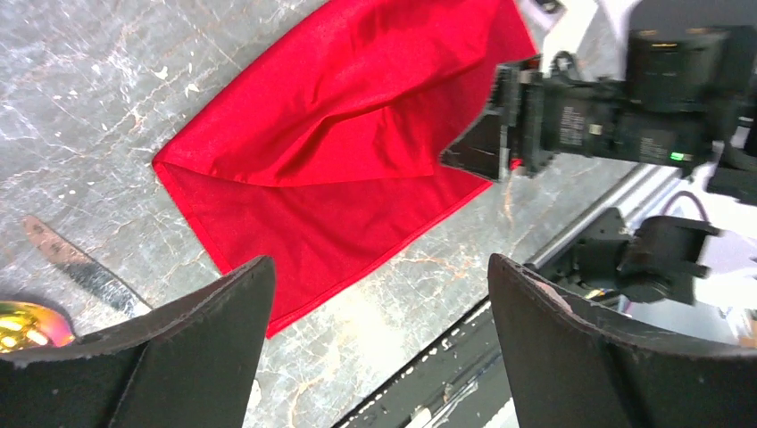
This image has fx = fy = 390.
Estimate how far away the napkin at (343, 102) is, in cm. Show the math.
Real size ≈ 24.3 cm
Edges: (291, 29), (432, 226)
Size in the image = √((432 - 291)² + (226 - 29)²) = 242 px
Depth = focal length · real size / size in the image = 390 · 24.3 / 242 = 39.2 cm
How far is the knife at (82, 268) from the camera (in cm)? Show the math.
Real size ≈ 2.1 cm
Edges: (74, 281), (91, 257)
Size in the image = √((91 - 74)² + (281 - 257)²) = 29 px
Depth = focal length · real size / size in the image = 390 · 2.1 / 29 = 28.2 cm
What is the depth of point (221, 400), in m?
0.10
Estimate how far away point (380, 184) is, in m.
0.40
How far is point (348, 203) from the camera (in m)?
0.38
